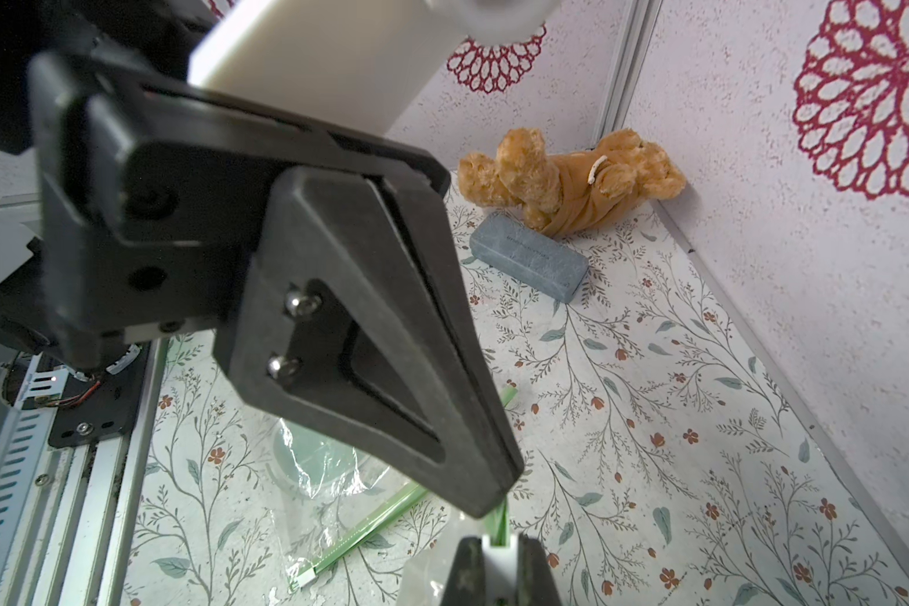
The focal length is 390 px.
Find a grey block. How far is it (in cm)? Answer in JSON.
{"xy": [549, 267], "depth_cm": 52.5}
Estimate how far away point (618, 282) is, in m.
0.565
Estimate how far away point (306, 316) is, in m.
0.094
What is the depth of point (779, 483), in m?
0.427
